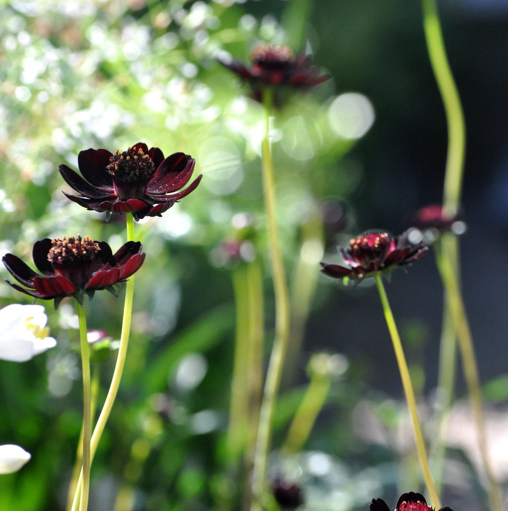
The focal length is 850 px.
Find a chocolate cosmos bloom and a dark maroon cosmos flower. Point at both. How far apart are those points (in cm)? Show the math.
Chocolate cosmos bloom: at (73, 268), depth ≈ 24.0 cm
Dark maroon cosmos flower: at (130, 180), depth ≈ 25.8 cm
Offset across the image ≈ 3.0 cm
Depth offset = 25.8 - 24.0 = 1.8 cm
Distance = sqrt(offset across the image^2 + depth offset^2) = sqrt(3.0^2 + 1.8^2) = 3.5 cm
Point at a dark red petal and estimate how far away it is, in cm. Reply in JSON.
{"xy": [177, 195], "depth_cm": 24.7}
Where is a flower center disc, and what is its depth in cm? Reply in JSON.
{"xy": [72, 251], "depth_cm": 24.3}
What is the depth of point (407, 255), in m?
0.264
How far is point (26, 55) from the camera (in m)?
0.362
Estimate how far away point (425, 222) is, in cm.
37.8
